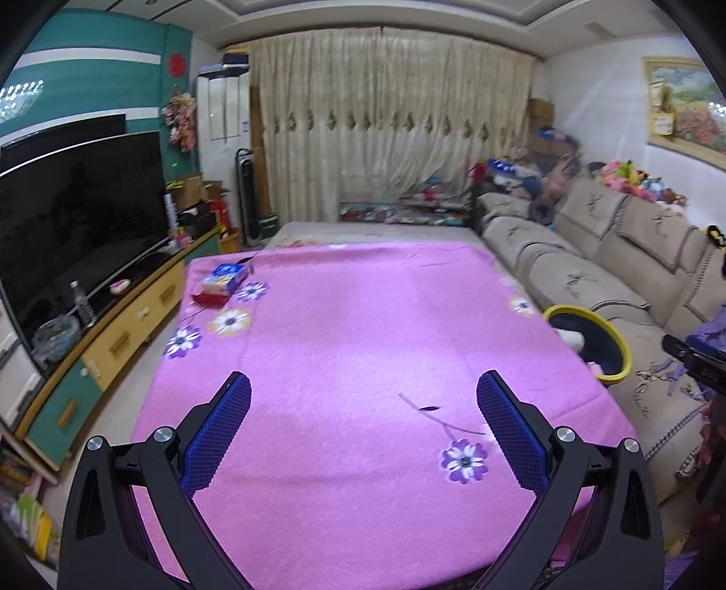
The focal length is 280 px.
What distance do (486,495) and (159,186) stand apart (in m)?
2.292

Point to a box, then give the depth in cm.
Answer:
[225, 282], 42.9 cm

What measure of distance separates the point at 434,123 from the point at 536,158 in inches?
43.38

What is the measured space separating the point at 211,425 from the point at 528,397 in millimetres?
324

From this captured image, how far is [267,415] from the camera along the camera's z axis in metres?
0.257

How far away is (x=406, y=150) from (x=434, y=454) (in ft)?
9.614

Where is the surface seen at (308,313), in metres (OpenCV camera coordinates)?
(-0.076, 0.021, 0.409)

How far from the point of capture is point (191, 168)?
207.9cm

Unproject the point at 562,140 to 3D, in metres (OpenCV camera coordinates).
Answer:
(1.851, -1.448, 1.728)

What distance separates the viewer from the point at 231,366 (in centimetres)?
31.2

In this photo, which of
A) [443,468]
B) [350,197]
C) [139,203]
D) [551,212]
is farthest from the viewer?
[350,197]

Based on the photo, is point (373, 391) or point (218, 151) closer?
point (373, 391)

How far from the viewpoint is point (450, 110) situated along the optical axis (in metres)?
2.269

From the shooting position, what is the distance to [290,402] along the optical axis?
27.3 centimetres

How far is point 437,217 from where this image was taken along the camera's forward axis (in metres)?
2.548

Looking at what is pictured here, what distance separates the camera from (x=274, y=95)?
7.341 feet

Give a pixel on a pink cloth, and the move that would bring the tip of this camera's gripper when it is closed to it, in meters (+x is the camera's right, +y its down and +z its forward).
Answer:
(363, 345), offset (0.005, 0.024, 0.222)

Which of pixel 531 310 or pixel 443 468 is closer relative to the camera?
pixel 443 468

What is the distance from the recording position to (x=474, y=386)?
0.291 meters
